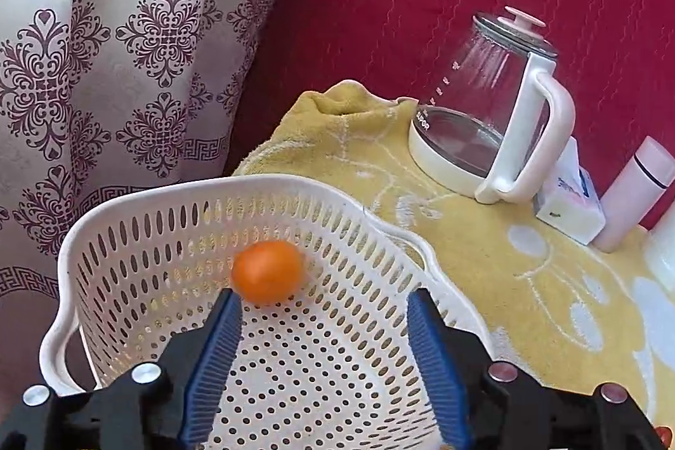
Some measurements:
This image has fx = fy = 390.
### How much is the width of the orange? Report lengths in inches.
2 inches

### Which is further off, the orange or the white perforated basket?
The orange

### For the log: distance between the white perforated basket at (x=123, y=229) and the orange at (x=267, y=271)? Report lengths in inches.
3 inches

